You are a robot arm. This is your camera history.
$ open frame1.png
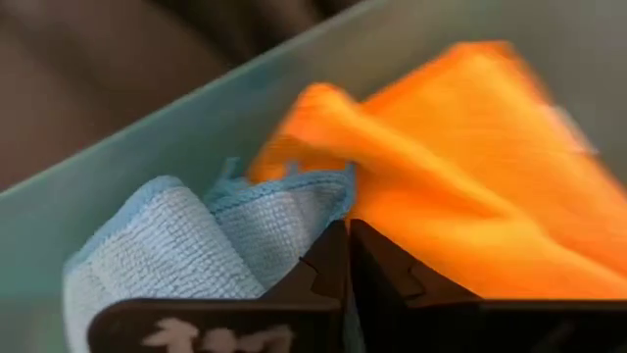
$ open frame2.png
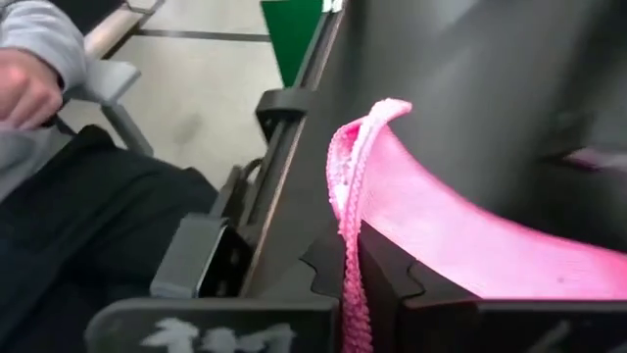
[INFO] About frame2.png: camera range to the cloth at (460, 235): 145 mm
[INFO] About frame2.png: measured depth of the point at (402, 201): 138 mm
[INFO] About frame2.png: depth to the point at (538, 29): 290 mm
